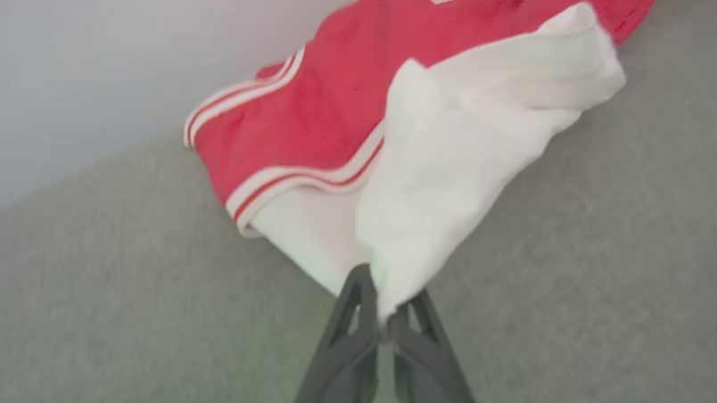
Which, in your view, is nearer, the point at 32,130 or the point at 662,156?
the point at 662,156

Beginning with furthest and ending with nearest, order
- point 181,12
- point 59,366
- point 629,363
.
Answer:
point 181,12
point 59,366
point 629,363

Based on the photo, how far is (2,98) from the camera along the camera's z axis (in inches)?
11.93

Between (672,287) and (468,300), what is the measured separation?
0.221 feet

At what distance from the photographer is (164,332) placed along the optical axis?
0.564 feet

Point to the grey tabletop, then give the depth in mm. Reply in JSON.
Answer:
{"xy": [712, 295], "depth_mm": 133}

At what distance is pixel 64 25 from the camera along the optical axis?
27.7 cm

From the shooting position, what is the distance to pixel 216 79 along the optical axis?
1.109 feet

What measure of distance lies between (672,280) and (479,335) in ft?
0.221

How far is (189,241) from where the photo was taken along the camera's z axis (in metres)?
0.191

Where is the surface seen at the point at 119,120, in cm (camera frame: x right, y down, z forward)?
(-17.9, -6.1, 34.3)

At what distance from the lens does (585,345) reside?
0.443ft

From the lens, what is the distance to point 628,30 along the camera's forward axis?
18.3 centimetres

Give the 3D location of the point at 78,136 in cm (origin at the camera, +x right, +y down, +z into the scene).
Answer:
(-21.0, -4.9, 34.5)

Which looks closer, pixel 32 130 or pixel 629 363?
pixel 629 363

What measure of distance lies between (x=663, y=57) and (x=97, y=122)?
36.4 cm

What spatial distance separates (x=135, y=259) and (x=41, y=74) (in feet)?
0.615

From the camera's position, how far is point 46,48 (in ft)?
0.935
